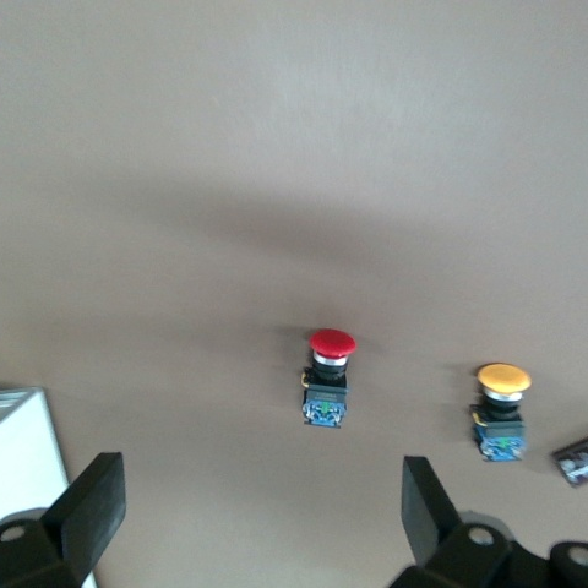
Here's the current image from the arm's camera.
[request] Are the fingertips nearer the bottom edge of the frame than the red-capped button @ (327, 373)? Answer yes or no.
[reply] Yes.
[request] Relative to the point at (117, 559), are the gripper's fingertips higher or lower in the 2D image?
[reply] The gripper's fingertips are higher in the 2D image.
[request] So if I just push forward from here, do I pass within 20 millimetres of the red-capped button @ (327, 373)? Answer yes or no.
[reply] No
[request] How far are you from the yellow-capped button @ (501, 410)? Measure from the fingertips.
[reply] It's 299 millimetres.
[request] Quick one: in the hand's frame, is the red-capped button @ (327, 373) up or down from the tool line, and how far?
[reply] You'd move 31 millimetres down.
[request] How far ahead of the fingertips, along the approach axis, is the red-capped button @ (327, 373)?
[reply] 228 millimetres.
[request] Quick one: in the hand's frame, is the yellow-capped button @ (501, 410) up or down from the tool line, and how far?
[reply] It's 64 millimetres down.
